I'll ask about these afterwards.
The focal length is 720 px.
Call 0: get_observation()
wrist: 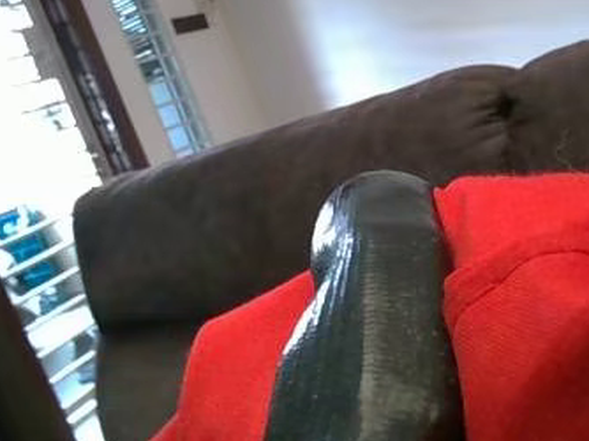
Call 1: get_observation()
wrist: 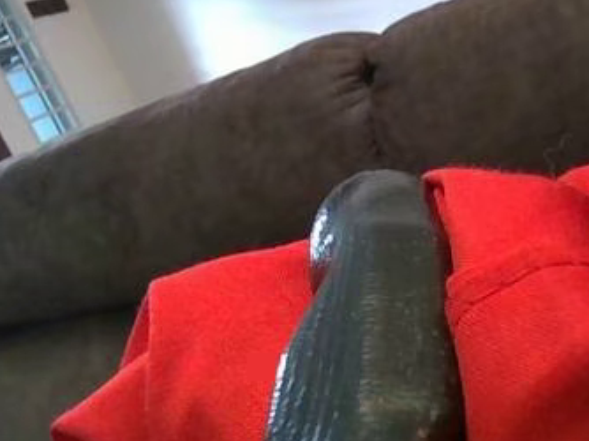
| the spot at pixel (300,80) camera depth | 0.729 m. |
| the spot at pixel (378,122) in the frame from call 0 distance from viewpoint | 0.771 m. |
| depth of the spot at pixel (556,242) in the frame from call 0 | 0.063 m. |
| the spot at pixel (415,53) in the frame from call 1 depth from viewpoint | 0.665 m. |
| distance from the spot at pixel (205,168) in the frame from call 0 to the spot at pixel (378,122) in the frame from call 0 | 0.243 m. |
